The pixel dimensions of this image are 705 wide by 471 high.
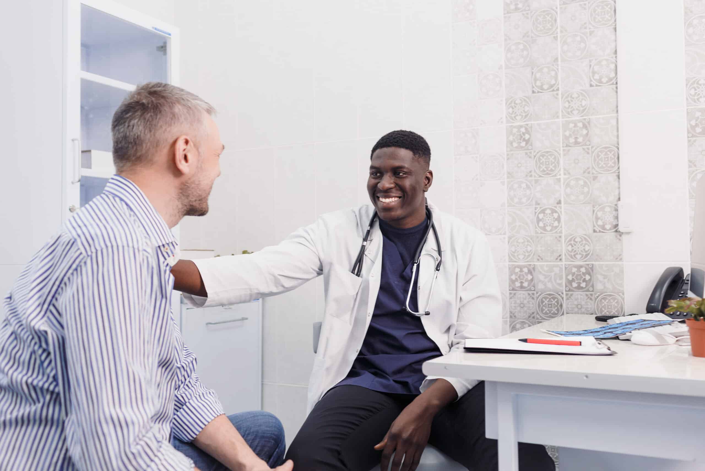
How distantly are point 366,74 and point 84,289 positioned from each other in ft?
7.31

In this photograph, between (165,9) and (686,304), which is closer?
(686,304)

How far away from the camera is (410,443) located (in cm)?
144

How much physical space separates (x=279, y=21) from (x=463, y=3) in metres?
0.97

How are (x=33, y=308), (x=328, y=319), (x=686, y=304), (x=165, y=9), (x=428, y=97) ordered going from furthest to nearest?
(x=165, y=9), (x=428, y=97), (x=328, y=319), (x=686, y=304), (x=33, y=308)

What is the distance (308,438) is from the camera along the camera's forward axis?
144 centimetres

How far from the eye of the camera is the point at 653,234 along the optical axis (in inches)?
90.3

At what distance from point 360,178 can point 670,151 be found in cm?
131

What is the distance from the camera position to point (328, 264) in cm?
190

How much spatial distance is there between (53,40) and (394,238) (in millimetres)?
1565

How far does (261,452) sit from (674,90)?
2.01 m

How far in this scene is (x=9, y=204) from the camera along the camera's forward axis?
224cm

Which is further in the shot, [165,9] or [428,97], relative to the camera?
[165,9]

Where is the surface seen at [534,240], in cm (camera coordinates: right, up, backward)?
(77, -2, -249)

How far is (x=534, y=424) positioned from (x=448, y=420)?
0.47m

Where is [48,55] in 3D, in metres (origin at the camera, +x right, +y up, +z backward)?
(-1.19, 0.70, -2.32)

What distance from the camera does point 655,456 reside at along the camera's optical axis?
1055 millimetres

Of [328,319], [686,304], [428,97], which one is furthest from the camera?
[428,97]

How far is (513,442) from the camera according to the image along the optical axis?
113 centimetres

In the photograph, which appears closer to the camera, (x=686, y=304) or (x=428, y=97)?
(x=686, y=304)

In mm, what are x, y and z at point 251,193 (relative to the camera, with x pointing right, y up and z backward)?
(-532, 218, -3105)

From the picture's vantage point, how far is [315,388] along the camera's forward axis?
1.75 m

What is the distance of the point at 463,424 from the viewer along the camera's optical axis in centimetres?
154
